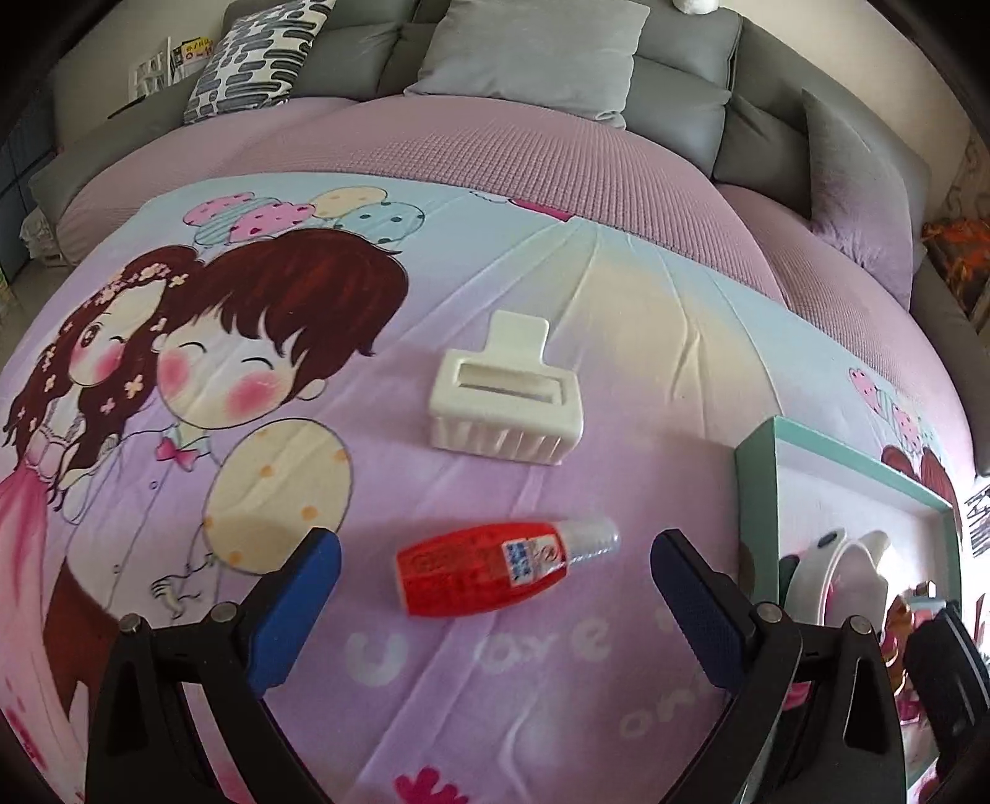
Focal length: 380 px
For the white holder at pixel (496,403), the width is 49 millimetres.
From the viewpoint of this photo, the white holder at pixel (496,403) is 122 millimetres away.
